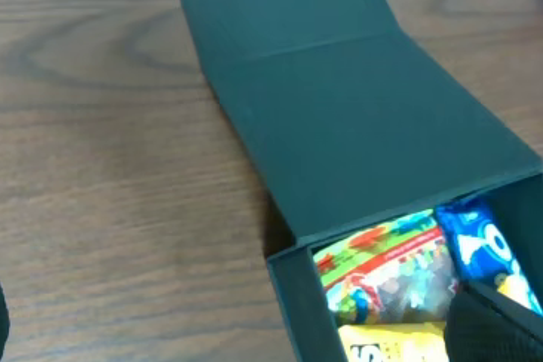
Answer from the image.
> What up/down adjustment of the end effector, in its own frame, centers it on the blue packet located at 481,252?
down: 16.4 cm
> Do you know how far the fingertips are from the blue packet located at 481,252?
around 32.9 cm
